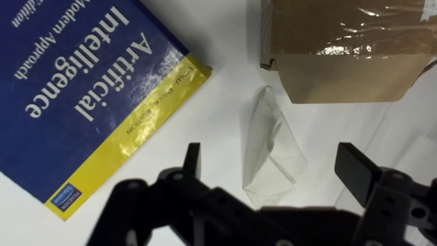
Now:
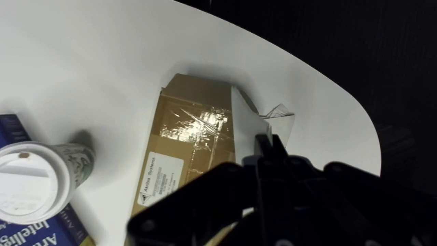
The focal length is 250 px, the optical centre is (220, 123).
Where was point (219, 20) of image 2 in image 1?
out of view
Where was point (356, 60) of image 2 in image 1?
out of view
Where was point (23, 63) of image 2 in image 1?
out of view
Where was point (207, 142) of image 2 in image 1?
out of view
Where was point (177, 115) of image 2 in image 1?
out of view
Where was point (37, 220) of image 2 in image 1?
out of view
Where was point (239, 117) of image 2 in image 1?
out of view
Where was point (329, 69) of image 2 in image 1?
out of view
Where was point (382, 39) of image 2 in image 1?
out of view
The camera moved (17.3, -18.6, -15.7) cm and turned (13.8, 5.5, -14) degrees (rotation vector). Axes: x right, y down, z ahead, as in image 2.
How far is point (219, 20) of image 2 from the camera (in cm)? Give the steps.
In image 1: out of view, so can't triangulate
Depth by eye ≈ 40.1 cm
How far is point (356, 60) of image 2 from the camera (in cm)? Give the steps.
In image 1: out of view, so can't triangulate
Depth by eye ≈ 127.9 cm
